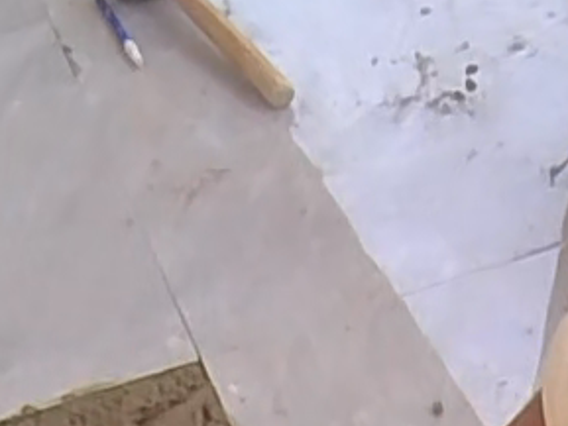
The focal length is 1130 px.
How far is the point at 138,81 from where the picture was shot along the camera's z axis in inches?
43.64

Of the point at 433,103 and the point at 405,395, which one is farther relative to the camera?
the point at 433,103

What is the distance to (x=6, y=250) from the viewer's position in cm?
93.0

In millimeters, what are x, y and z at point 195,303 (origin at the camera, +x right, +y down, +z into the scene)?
(-67, 69, 878)

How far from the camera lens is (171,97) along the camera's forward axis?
1.081m

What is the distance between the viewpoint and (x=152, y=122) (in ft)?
3.466

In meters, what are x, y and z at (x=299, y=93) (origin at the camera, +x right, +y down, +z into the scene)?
(0.015, -0.113, 1.069)

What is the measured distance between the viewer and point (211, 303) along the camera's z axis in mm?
877

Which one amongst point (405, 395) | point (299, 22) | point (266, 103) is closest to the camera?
point (405, 395)

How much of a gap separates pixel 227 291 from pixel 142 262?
3.16 inches

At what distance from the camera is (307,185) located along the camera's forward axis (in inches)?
37.78

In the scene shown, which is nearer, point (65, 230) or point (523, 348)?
point (523, 348)

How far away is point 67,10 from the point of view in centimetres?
120.2

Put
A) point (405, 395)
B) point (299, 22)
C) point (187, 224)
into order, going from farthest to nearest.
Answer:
point (299, 22)
point (187, 224)
point (405, 395)

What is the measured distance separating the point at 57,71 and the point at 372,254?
1.301 feet

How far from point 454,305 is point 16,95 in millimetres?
484

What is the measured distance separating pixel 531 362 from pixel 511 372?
0.053ft

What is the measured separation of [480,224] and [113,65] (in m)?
0.411

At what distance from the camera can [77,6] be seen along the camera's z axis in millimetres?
1211

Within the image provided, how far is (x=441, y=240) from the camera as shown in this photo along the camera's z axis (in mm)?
916

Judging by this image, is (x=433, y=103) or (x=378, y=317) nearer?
(x=378, y=317)

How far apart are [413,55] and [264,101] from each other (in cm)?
17.0

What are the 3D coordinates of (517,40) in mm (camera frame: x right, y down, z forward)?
(241, -179, 1153)
